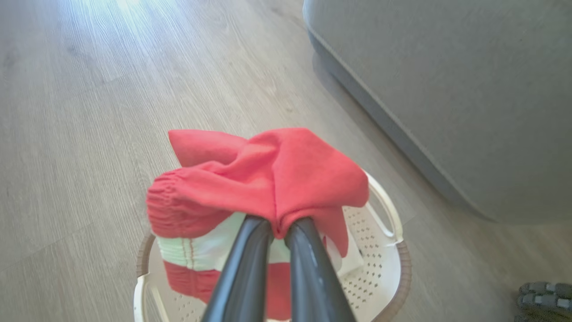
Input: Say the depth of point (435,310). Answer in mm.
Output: 366 mm
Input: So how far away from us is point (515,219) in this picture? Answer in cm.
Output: 28.5 cm
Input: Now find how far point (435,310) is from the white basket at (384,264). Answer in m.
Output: 0.203 m
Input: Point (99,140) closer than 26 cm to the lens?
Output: Nope
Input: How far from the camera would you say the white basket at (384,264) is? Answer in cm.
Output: 28.2 cm
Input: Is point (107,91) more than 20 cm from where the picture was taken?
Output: Yep
